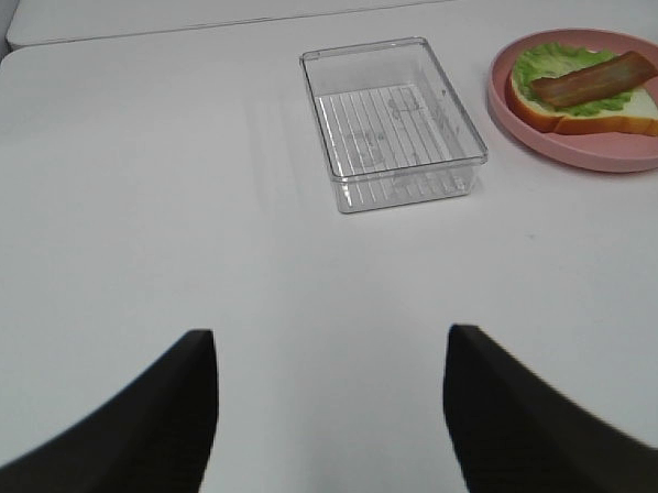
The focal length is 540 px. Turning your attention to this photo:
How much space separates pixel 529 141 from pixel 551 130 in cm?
3.5

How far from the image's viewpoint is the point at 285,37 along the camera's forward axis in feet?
2.150

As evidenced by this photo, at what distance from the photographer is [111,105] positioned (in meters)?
0.577

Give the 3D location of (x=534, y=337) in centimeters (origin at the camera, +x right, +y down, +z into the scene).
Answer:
(14.8, 6.5, 39.7)

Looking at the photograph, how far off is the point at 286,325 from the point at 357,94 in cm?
29.0

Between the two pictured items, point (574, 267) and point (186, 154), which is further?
point (186, 154)

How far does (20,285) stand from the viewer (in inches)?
17.13

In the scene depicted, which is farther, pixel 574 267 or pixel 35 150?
pixel 35 150

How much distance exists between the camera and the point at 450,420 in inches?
4.63

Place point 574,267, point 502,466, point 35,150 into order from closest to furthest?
point 502,466 → point 574,267 → point 35,150

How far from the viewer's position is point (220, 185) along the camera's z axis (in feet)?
1.641

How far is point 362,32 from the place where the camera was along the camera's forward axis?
659 millimetres

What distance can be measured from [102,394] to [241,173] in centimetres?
22.7

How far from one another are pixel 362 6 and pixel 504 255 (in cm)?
42.2

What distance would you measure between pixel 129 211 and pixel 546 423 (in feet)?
1.496

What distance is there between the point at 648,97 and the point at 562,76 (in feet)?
0.268

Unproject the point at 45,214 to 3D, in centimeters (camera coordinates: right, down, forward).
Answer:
(-25.0, -2.9, 48.2)

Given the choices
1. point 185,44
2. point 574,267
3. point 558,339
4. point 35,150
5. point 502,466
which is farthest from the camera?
point 185,44

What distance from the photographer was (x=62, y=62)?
62.9 centimetres

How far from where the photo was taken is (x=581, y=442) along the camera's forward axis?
0.247 feet

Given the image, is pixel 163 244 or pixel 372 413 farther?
pixel 163 244

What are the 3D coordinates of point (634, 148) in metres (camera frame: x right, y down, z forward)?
(0.288, -0.093, 0.513)

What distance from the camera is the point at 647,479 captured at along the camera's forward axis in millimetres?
65
